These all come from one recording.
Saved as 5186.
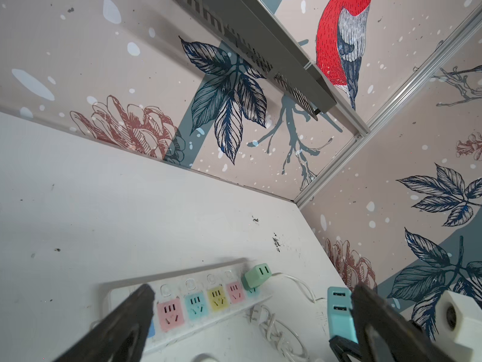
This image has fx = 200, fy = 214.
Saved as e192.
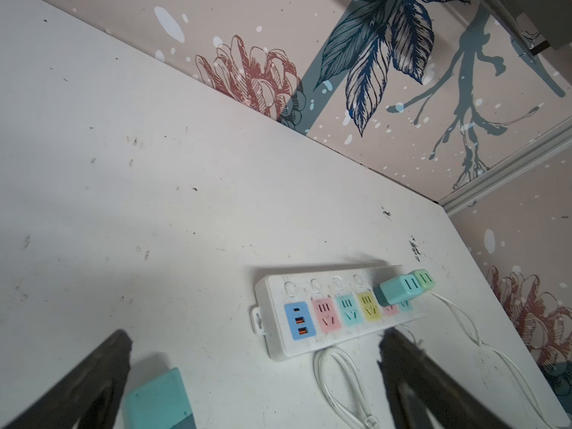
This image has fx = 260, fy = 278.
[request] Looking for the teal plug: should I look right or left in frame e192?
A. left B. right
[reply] B
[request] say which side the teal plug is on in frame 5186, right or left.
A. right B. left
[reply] A
